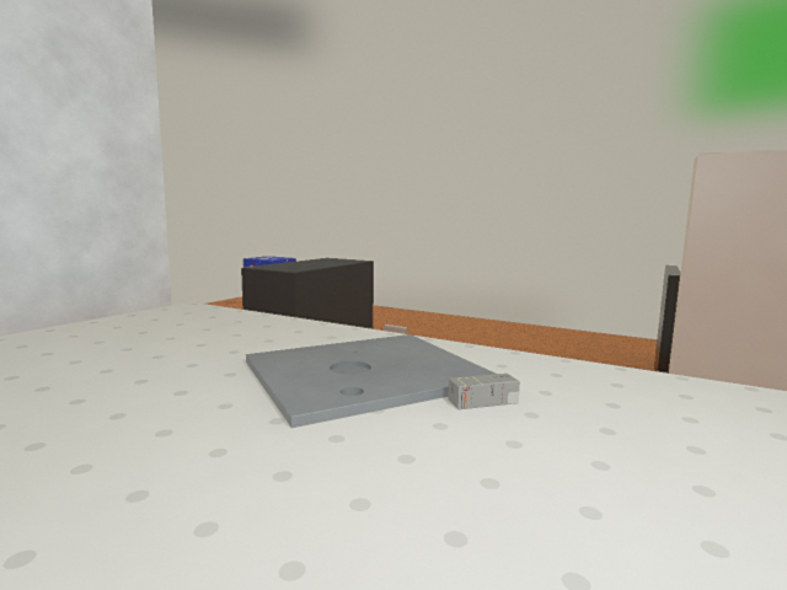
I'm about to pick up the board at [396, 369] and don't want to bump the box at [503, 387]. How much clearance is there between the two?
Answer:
7 millimeters
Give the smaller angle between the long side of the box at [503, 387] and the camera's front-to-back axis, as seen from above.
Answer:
74°
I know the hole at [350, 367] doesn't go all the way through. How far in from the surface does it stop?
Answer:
5 millimeters
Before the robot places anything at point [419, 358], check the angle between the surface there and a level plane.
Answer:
0°
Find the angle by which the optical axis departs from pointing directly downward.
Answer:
80°
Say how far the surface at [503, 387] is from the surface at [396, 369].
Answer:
103 millimeters
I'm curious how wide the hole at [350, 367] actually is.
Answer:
38 millimeters
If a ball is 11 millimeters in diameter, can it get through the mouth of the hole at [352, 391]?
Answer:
yep
